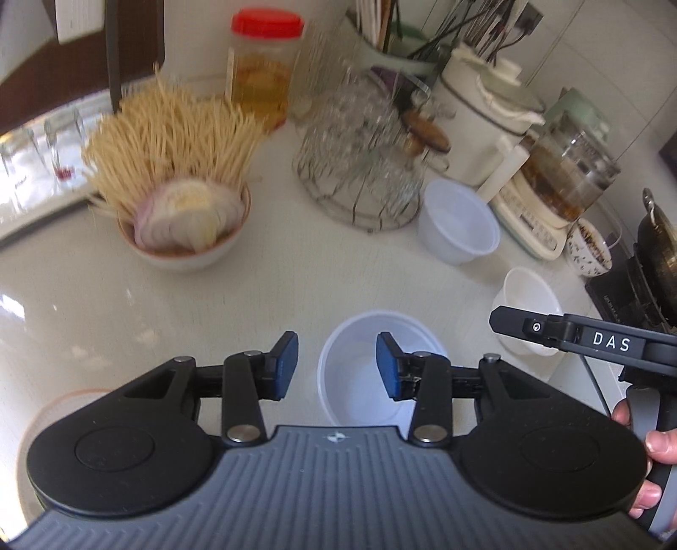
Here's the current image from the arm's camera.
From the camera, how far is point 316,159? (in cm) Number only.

30.4

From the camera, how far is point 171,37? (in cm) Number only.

28.8

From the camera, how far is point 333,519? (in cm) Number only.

3.8

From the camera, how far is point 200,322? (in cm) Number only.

25.6

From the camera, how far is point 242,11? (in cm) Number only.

28.7

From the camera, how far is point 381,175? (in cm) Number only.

30.8

